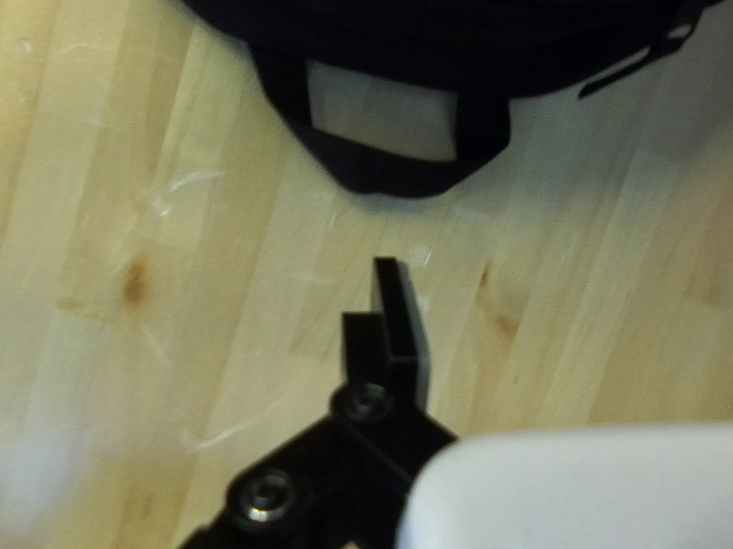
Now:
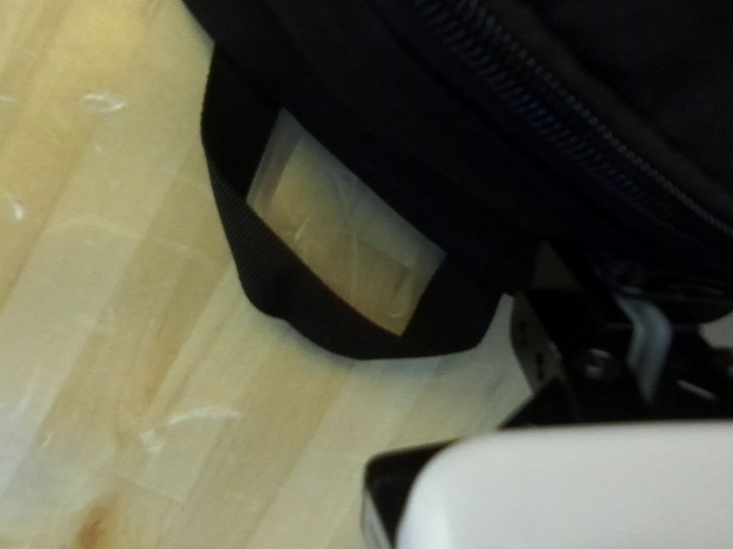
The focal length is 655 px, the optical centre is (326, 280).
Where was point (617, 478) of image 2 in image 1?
on the gripper
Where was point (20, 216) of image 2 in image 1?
[29, 50]
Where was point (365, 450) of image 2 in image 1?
[326, 188]
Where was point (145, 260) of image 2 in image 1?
[124, 65]
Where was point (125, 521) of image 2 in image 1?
[157, 273]
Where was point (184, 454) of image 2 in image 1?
[187, 213]
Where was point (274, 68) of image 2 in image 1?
out of view
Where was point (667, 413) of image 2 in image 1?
on the gripper
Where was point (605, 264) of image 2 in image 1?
moved
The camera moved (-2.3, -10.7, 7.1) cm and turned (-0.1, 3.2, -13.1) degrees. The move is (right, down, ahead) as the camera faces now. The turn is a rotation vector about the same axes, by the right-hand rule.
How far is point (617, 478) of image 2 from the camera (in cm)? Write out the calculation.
Match in image 1: it moves with the camera, so can't triangulate
Depth by eye ≈ 7.4 cm
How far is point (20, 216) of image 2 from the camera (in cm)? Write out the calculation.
Match in image 1: (29, 50)
Lens distortion: small
Without the rotation = (29, 50) rotated by (0.1, -3.2, 13.1) degrees = (46, -24)
Parallax in y = -24 - 216 = -240 px
Pixels from centre = -24 - 280 = -304 px
Depth = (focal length · move down - pixels from centre · move ahead) / parallax = (655 · (-10.7) - (-304) · 7.1) / (-240) = (-7008.5 - (-2158.4)) / (-240) = -4850.1 / (-240) = 20.2 cm
